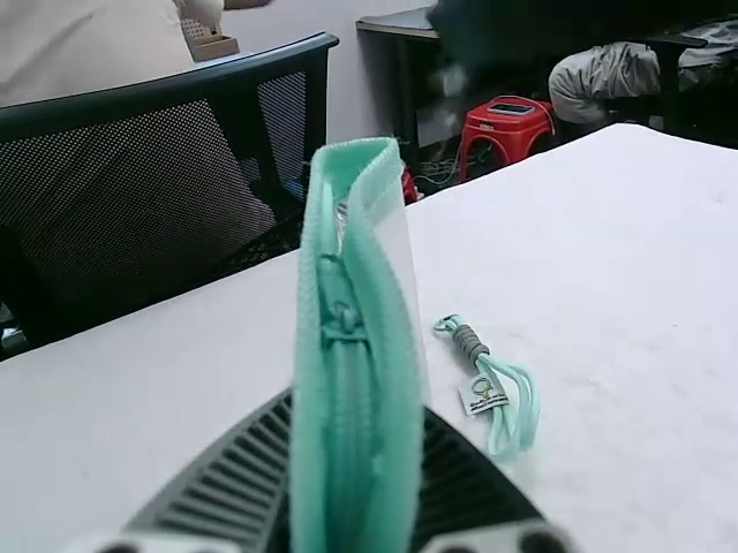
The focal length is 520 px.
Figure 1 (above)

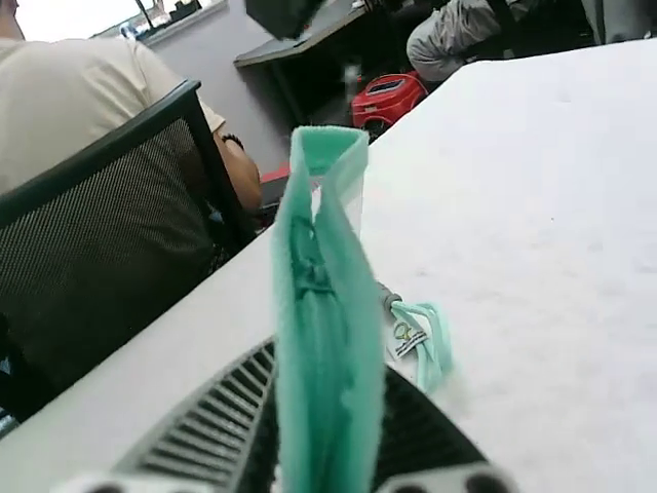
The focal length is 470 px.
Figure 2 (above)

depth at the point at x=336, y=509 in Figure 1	0.093 meters
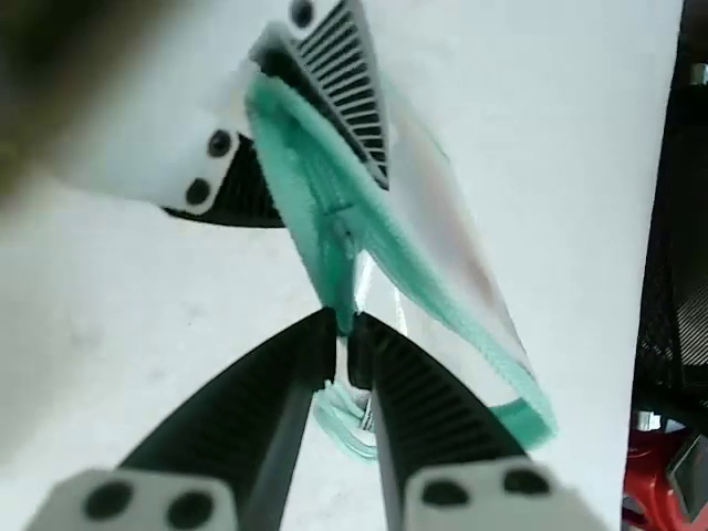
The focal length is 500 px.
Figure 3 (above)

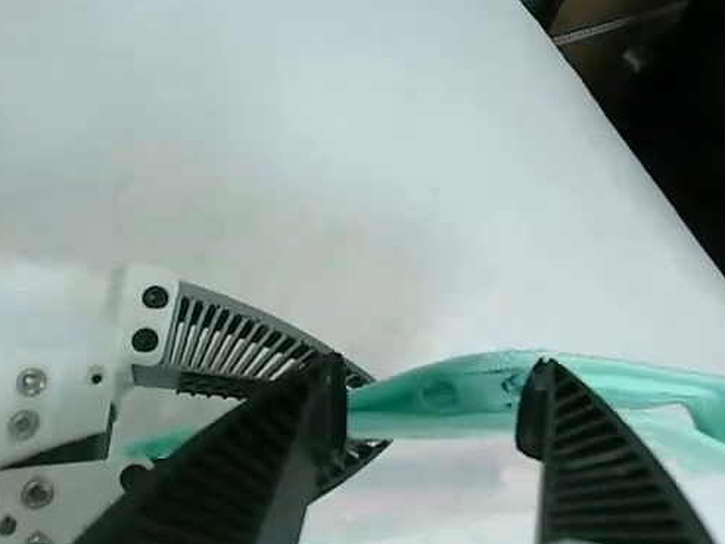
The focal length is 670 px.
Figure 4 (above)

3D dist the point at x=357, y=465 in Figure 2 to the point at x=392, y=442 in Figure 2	0.008 meters
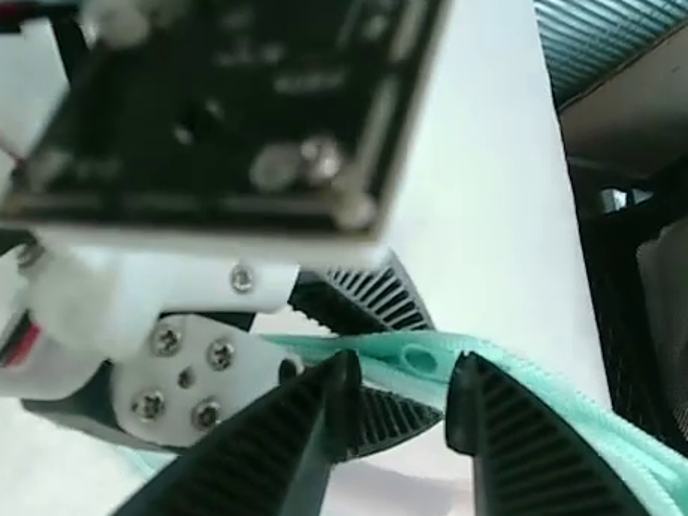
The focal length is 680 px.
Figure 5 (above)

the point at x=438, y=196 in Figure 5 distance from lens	0.463 meters
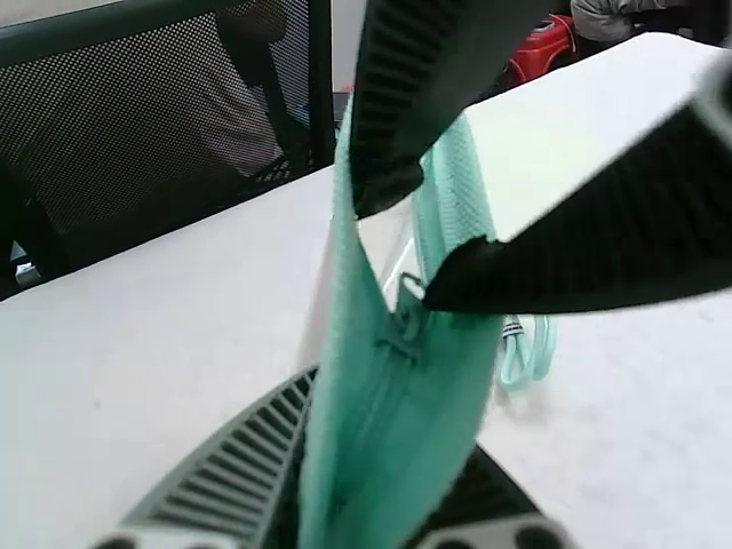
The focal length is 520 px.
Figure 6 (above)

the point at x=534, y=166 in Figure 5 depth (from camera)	0.543 meters
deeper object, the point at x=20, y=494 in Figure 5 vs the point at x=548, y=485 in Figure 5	The point at x=20, y=494 in Figure 5
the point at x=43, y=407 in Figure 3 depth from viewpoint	0.238 meters
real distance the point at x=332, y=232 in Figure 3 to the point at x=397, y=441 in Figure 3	0.076 meters
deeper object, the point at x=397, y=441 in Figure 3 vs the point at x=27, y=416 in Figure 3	The point at x=27, y=416 in Figure 3
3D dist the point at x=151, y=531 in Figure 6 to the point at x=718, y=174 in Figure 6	0.098 meters
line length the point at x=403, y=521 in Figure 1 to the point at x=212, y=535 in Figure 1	0.031 meters
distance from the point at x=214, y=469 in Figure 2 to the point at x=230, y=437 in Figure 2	0.007 meters
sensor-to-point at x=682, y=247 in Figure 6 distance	0.083 meters
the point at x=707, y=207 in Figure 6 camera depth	0.080 meters
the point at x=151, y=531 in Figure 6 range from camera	0.076 meters
